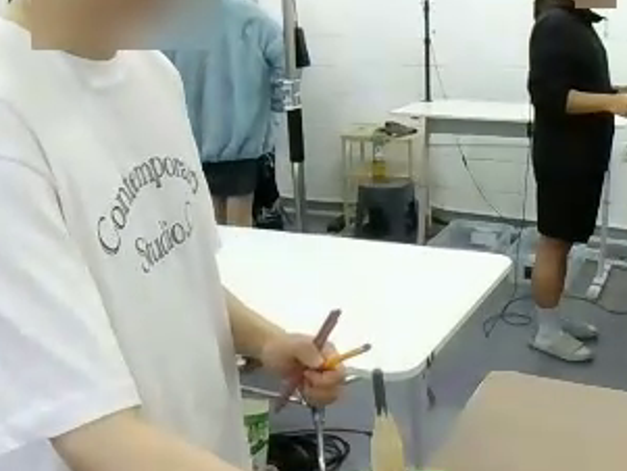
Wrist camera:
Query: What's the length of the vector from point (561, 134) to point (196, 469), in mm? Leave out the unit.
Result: 2384
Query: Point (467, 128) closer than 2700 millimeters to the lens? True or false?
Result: false
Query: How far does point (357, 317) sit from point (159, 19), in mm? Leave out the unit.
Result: 819
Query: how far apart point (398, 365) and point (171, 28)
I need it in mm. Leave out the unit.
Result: 694
